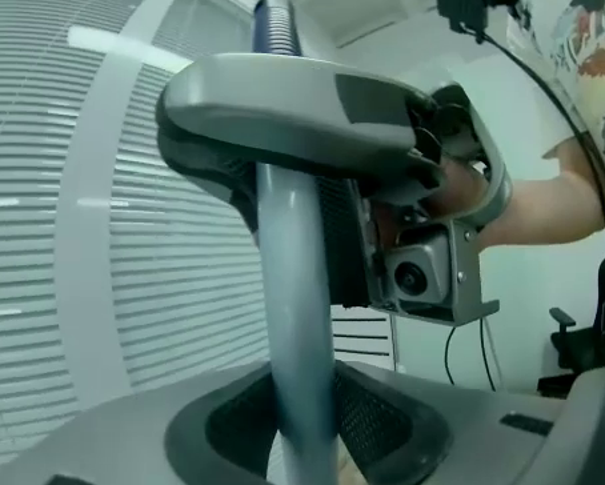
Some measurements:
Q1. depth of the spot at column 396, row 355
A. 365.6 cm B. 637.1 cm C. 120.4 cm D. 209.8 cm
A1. C

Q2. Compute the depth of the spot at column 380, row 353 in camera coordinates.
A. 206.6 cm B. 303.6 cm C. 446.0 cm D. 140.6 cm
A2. D

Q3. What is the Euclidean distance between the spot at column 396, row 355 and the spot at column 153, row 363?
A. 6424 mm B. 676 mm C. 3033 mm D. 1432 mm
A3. D

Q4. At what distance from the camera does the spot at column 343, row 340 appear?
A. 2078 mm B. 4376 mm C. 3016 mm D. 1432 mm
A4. A

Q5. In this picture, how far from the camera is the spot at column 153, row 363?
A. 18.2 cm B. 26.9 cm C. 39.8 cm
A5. B

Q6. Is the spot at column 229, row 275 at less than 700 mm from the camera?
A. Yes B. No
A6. A

